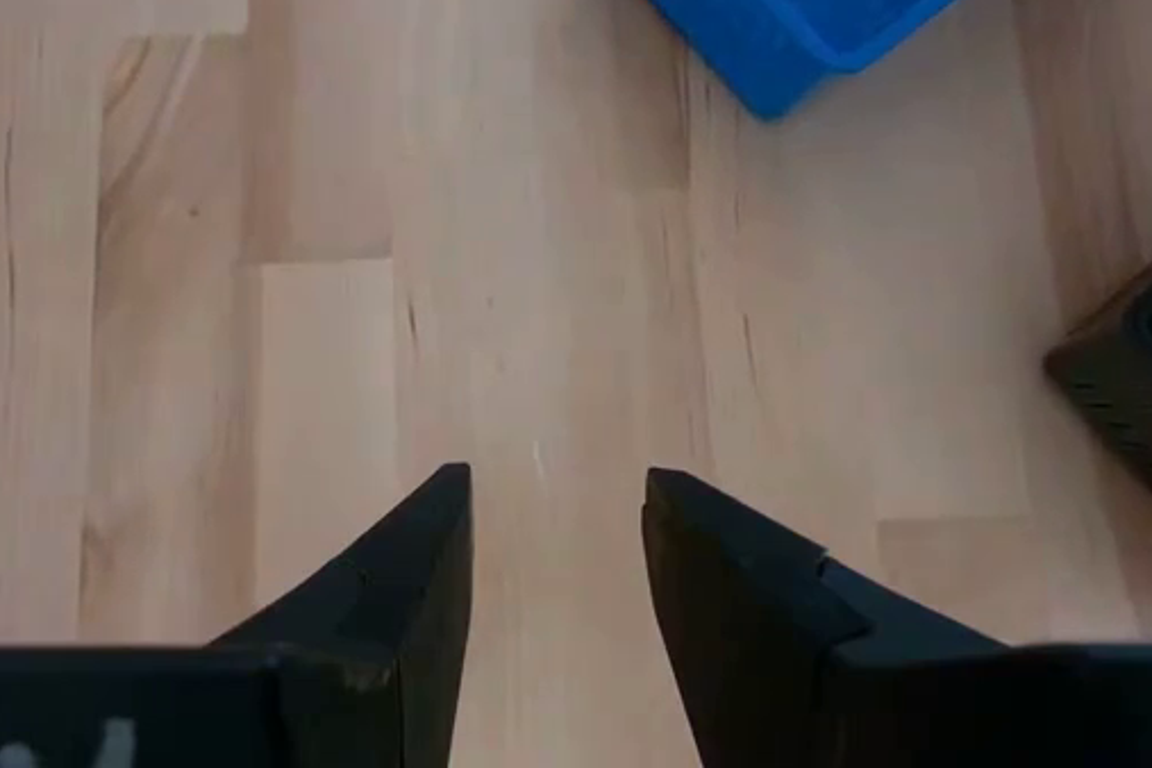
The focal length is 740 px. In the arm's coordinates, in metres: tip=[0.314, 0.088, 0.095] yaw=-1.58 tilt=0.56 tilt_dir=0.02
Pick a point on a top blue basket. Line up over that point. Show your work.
Top blue basket: at (791, 17)
Spot straight below the gripper: (542, 498)
Gap right in the image ≈ 0.061 m
Gap up in the image ≈ 0.117 m
Image right, in the arm's axes = (cos(yaw), sin(yaw)) = (cos(-1.58), sin(-1.58)) = (-0.009, -1.000)
Image up, in the arm's axes = (-sin(yaw), cos(yaw)) = (1.000, -0.009)
Move = gap right * image right + gap up * image up = 0.061 * (-0.009, -1.000) + 0.117 * (1.000, -0.009) = (0.116, -0.062) m
Target = tip + move = (0.314, 0.088) + (0.116, -0.062) = (0.430, 0.026) m
Distance to move = sqrt(0.116^2 + (-0.062)^2) = 0.132 m
Lined up before moving (within 0.02 m)? 0.132 >= 0.02, so no
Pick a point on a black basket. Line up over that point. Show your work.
Black basket: at (1141, 362)
Spot straight below the gripper: (542, 498)
Gap right in the image ≈ 0.145 m
Gap up in the image ≈ 0.031 m
Image right, in the arm's axes = (cos(yaw), sin(yaw)) = (cos(-1.58), sin(-1.58)) = (-0.009, -1.000)
Image up, in the arm's axes = (-sin(yaw), cos(yaw)) = (1.000, -0.009)
Move = gap right * image right + gap up * image up = 0.145 * (-0.009, -1.000) + 0.031 * (1.000, -0.009) = (0.030, -0.145) m
Target = tip + move = (0.314, 0.088) + (0.030, -0.145) = (0.344, -0.057) m
Distance to move = sqrt(0.030^2 + (-0.145)^2) = 0.148 m
Lined up before moving (within 0.02 m)? 0.148 >= 0.02, so no
